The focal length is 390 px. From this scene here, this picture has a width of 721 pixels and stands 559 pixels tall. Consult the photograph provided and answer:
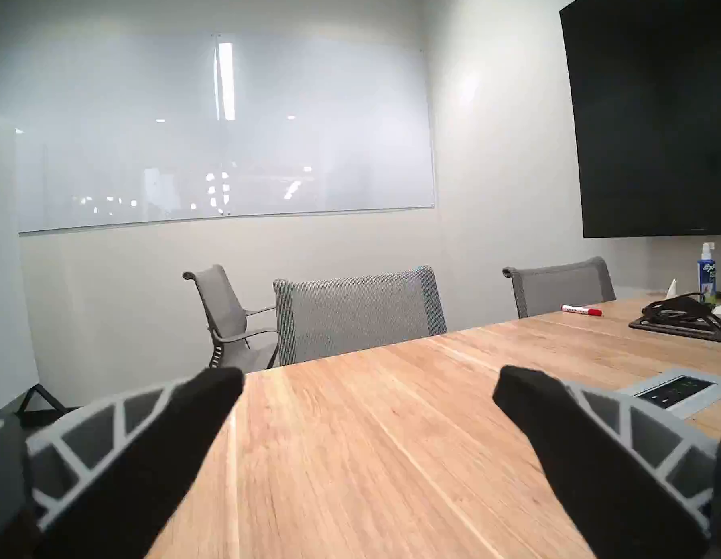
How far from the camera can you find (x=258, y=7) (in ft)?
8.063

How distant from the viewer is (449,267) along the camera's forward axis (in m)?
2.825

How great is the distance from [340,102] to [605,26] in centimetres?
179.8

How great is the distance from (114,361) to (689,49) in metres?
3.166

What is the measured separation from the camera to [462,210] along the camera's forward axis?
259.4 centimetres

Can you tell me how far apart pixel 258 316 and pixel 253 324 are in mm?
62

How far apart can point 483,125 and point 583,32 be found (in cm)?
93.3

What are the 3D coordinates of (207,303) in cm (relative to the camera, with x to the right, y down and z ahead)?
(-59.0, 9.6, 149.7)

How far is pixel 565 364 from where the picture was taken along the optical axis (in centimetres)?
69.3

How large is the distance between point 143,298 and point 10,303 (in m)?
0.747

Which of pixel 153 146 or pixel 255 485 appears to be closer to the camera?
pixel 255 485

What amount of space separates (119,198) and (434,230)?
7.055 ft

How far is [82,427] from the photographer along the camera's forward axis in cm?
7.0

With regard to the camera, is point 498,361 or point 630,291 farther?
point 630,291

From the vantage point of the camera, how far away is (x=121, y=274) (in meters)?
2.345

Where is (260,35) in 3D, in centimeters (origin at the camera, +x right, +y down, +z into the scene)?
(-68.1, -164.8, 248.0)

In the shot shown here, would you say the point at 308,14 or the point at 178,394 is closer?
the point at 178,394

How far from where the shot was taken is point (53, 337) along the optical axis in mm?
2241

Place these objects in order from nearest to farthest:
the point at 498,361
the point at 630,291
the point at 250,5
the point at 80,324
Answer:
1. the point at 498,361
2. the point at 630,291
3. the point at 80,324
4. the point at 250,5

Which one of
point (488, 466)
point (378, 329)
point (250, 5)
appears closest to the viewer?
point (488, 466)

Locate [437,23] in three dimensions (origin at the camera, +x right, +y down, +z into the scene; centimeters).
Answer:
(53.8, -181.1, 257.2)

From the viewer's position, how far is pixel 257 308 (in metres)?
2.589

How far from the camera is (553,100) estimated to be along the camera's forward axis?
1719 millimetres
